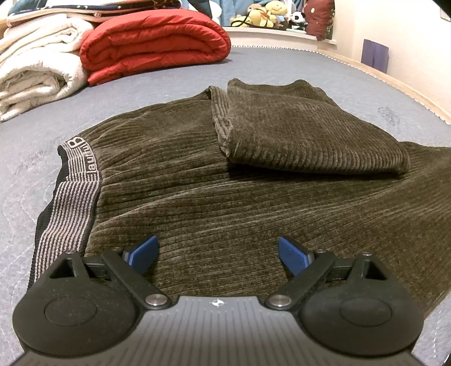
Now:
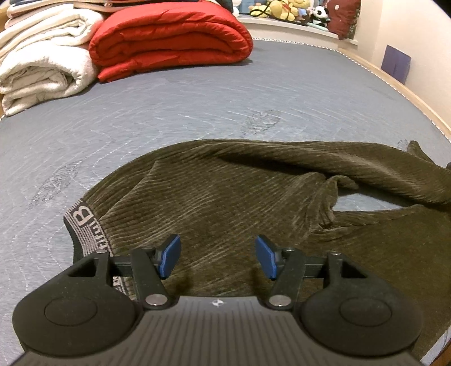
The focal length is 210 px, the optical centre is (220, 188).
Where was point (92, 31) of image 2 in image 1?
[83, 37]
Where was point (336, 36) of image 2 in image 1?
[314, 37]
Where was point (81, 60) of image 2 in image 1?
[72, 64]
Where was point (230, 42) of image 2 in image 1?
[209, 41]
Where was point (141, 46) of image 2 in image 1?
[127, 49]
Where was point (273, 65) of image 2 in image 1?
[252, 62]
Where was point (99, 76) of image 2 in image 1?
[88, 79]
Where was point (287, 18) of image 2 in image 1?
[266, 25]
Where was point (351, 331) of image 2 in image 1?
on the gripper
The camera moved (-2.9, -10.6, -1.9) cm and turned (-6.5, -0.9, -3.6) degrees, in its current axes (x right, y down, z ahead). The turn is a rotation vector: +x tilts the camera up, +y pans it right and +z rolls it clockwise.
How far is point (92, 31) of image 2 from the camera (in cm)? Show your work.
In image 1: (83, 37)
Lens distortion: too large to triangulate
Depth ≈ 45.4 cm
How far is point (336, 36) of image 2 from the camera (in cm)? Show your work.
In image 1: (314, 37)
Lens distortion: too large to triangulate
Depth ≈ 95.5 cm
